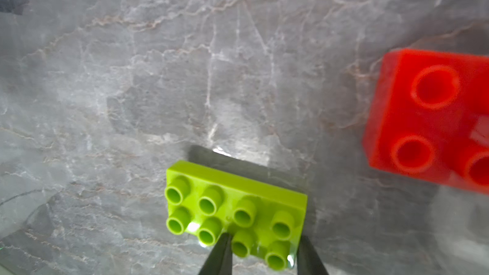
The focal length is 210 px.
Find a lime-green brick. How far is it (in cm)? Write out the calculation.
Location: (218, 201)
Endpoints: (165, 197), (300, 234)
Apparent span = √((300 − 165)² + (234 − 197)²) = 140 px
Real span ≈ 6.2 cm
Depth = focal length × real span / apparent span = 210 × 6.2 / 140 = 9.3 cm
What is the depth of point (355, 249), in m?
0.09
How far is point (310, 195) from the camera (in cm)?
9.0
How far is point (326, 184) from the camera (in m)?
0.09
